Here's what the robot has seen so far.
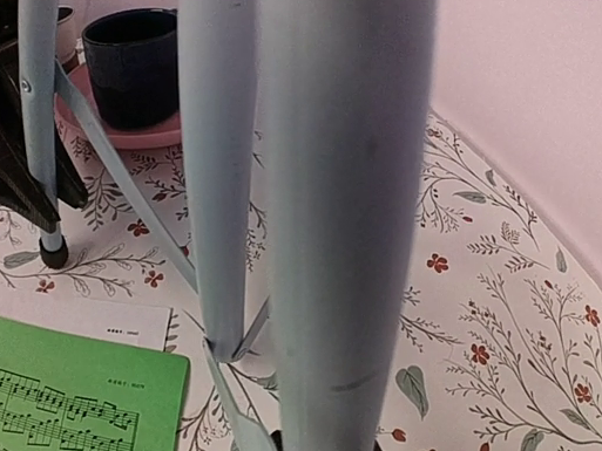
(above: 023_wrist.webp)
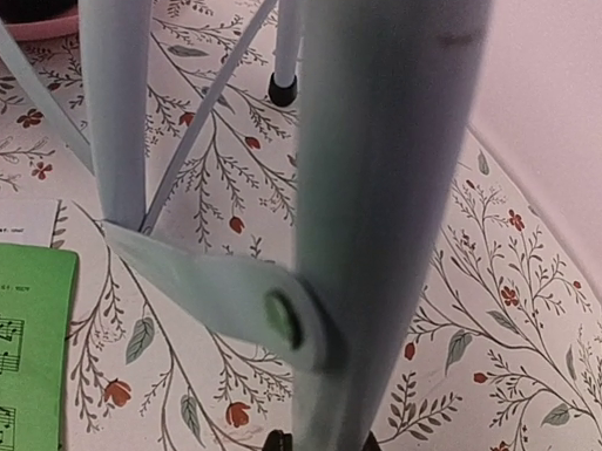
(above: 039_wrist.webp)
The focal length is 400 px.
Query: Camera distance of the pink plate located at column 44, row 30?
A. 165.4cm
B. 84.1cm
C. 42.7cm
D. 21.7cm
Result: D. 21.7cm
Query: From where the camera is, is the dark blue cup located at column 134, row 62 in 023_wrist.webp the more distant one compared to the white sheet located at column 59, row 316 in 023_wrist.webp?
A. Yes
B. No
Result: A. Yes
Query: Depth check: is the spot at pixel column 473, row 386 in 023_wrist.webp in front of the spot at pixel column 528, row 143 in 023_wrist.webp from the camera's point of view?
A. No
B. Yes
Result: B. Yes
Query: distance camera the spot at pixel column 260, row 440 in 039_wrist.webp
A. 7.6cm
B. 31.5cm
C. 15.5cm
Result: C. 15.5cm
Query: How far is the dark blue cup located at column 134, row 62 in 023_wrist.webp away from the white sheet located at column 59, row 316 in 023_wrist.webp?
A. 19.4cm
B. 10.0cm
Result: A. 19.4cm
